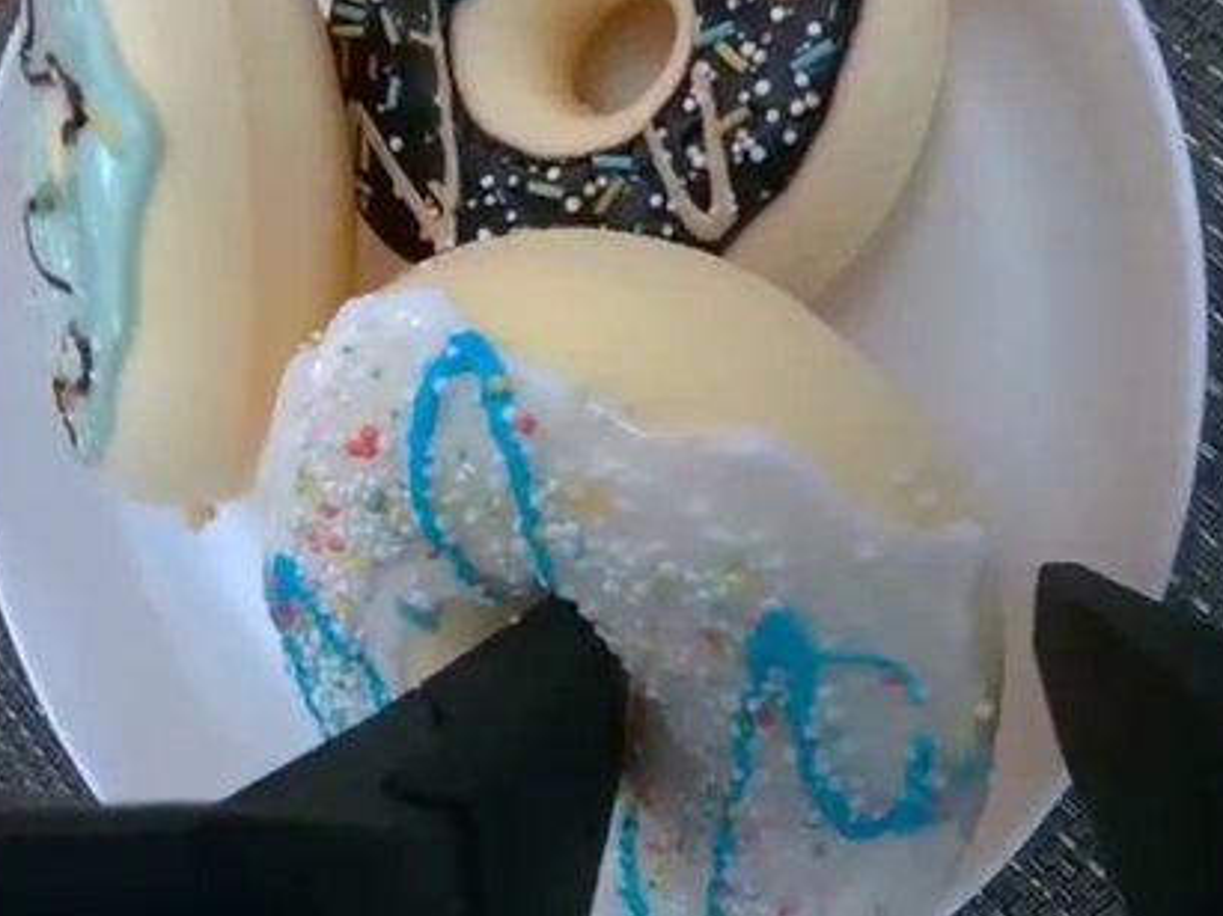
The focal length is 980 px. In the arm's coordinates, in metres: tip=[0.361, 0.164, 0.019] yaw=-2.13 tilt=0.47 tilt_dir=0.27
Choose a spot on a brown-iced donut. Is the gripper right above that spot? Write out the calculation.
Brown-iced donut: pixel (772, 72)
Spot straight below the gripper: (840, 600)
Error right in the picture ≈ -0.007 m
Error up in the picture ≈ 0.058 m
Picture right, in the arm's axes = (cos(yaw), sin(yaw)) = (cos(-2.13), sin(-2.13)) = (-0.531, -0.848)
Picture up, in the arm's axes = (-sin(yaw), cos(yaw)) = (0.848, -0.531)
Move = error right × picture right + error up × picture up = -0.007 × (-0.531, -0.848) + 0.058 × (0.848, -0.531) = (0.053, -0.025) m
Target = tip + move = (0.361, 0.164) + (0.053, -0.025) = (0.414, 0.139) m
Distance to move = √(0.053² + (-0.025)²) = 0.059 m
Lined up (within 0.02 m)? 0.059 ≥ 0.02, so no
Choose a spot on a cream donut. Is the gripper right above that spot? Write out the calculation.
Cream donut: pixel (653, 548)
Spot straight below the gripper: (840, 600)
Error right in the picture ≈ -0.009 m
Error up in the picture ≈ 0.009 m
Picture right, in the arm's axes = (cos(yaw), sin(yaw)) = (cos(-2.13), sin(-2.13)) = (-0.531, -0.848)
Picture up, in the arm's axes = (-sin(yaw), cos(yaw)) = (0.848, -0.531)
Move = error right × picture right + error up × picture up = -0.009 × (-0.531, -0.848) + 0.009 × (0.848, -0.531) = (0.012, 0.003) m
Target = tip + move = (0.361, 0.164) + (0.012, 0.003) = (0.373, 0.167) m
Distance to move = √(0.012² + 0.003²) = 0.012 m
Lined up (within 0.02 m)? 0.012 < 0.02, so yes
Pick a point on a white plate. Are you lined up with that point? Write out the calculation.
White plate: pixel (1132, 248)
Spot straight below the gripper: (840, 600)
Error right in the picture ≈ 0.031 m
Error up in the picture ≈ 0.039 m
Picture right, in the arm's axes = (cos(yaw), sin(yaw)) = (cos(-2.13), sin(-2.13)) = (-0.531, -0.848)
Picture up, in the arm's axes = (-sin(yaw), cos(yaw)) = (0.848, -0.531)
Move = error right × picture right + error up × picture up = 0.031 × (-0.531, -0.848) + 0.039 × (0.848, -0.531) = (0.017, -0.047) m
Target = tip + move = (0.361, 0.164) + (0.017, -0.047) = (0.378, 0.117) m
Distance to move = √(0.017² + (-0.047)²) = 0.050 m
Lined up (within 0.02 m)? 0.050 ≥ 0.02, so no
